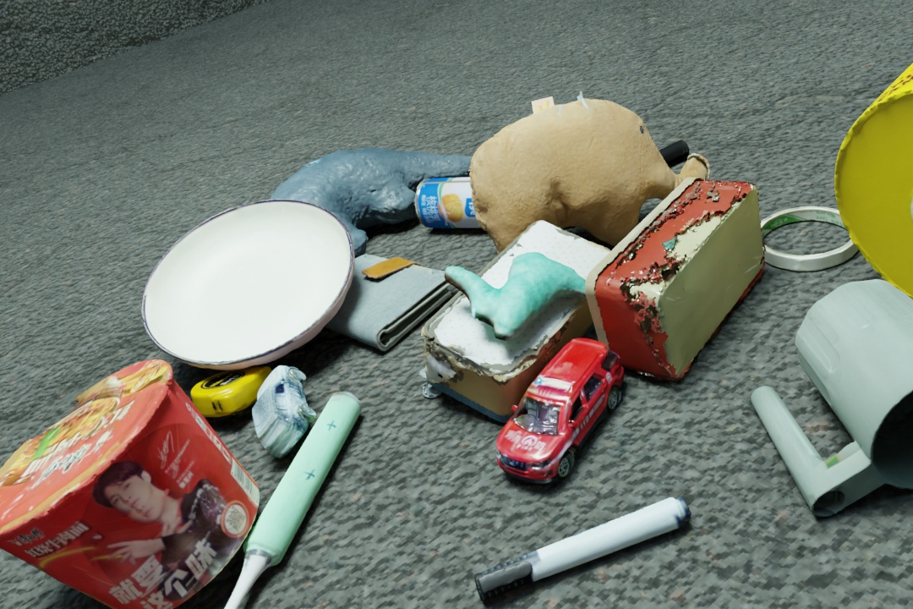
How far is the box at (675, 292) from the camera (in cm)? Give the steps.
Edge pixels: (756, 186), (620, 360)
Real span ≈ 16.6 cm
Span in the image = √((756 − 620)² + (360 − 186)²) = 221 px
Focal length ≈ 780 px
Distance from the camera = focal length × real span ÷ span in the image = 780 × 16.6 ÷ 221 = 58.6 cm
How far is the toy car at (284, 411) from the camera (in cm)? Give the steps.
Edge pixels: (282, 365), (282, 458)
Real span ≈ 7.1 cm
Span in the image = 458 − 365 = 93 px
Distance from the camera = focal length × real span ÷ span in the image = 780 × 7.1 ÷ 93 = 59.5 cm
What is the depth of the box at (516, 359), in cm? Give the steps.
Edge pixels: (575, 233), (425, 397)
Real span ≈ 17.3 cm
Span in the image = √((575 − 425)² + (397 − 233)²) = 222 px
Distance from the camera = focal length × real span ÷ span in the image = 780 × 17.3 ÷ 222 = 60.8 cm
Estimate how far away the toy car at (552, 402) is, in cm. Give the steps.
Edge pixels: (606, 346), (514, 477)
Real span ≈ 11.0 cm
Span in the image = √((606 − 514)² + (477 − 346)²) = 160 px
Distance from the camera = focal length × real span ÷ span in the image = 780 × 11.0 ÷ 160 = 53.6 cm
